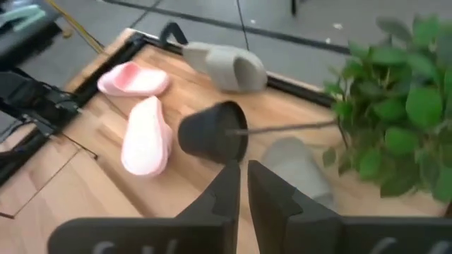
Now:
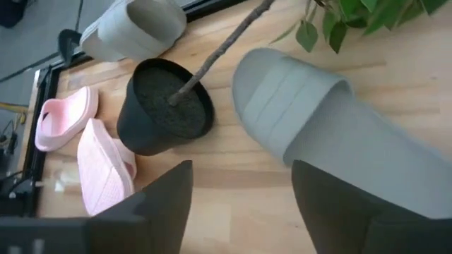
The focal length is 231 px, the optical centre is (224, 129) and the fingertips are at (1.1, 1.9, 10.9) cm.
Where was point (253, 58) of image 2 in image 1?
[292, 142]
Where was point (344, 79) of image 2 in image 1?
[333, 193]
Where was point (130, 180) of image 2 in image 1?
[165, 162]
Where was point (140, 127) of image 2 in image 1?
[202, 137]
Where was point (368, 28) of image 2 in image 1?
[361, 175]
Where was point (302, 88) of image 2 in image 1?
[309, 183]
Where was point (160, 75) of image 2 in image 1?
[231, 112]
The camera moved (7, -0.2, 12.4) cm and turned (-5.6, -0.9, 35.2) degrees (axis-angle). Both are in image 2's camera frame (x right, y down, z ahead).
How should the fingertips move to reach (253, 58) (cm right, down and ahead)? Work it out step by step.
Same point in image 1: (292, 142)
Lens distortion: small
With the camera's turn undone = (292, 142) rotated by (5.6, 0.9, -35.2) degrees = (285, 78)
Shift in x = 285 − 253 = 32 px
Pixels from centre = 285 − 224 = 61 px
Depth = (focal length × move right − pixels from centre × move ahead) ÷ shift = (231 × 7 − 61 × 12.4) ÷ 32 = (1617 − 756.4) ÷ 32 = 860.6 ÷ 32 = 26.9 cm
Right of the camera = (x − centre x) × depth ÷ focal length = (253 − 224) × 26.9 ÷ 231 = 3.4 cm
Down from the camera = (y − centre y) × depth ÷ focal length = (58 − 129) × 26.9 ÷ 231 = -8.3 cm
From the fingertips = (right, down, depth) − fingertips = (3.4, -8.3, 26.9) − (1.1, 1.9, 10.9) = (2.3, -10.2, 16.0) cm
Would the fingertips close on that exact spot? no
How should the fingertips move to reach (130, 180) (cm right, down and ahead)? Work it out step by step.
Same point in image 1: (165, 162)
Lens distortion: small
With the camera's turn undone = (165, 162) rotated by (5.6, 0.9, -35.2) degrees = (192, 167)
Shift in x = 192 − 130 = 62 px
Pixels from centre = 192 − 224 = -32 px
Depth = (focal length × move right − pixels from centre × move ahead) ÷ shift = (231 × 7 − (-32) × 12.4) ÷ 62 = (1617 − (-396.8)) ÷ 62 = 2013.8 ÷ 62 = 32.5 cm
Right of the camera ≈ -13.3 cm
Down from the camera ≈ 7.4 cm
From the fingertips = (right, down, depth) − fingertips = (-13.3, 7.4, 32.5) − (1.1, 1.9, 10.9) = (-14.4, 5.5, 21.6) cm
Would the fingertips close on that exact spot? no
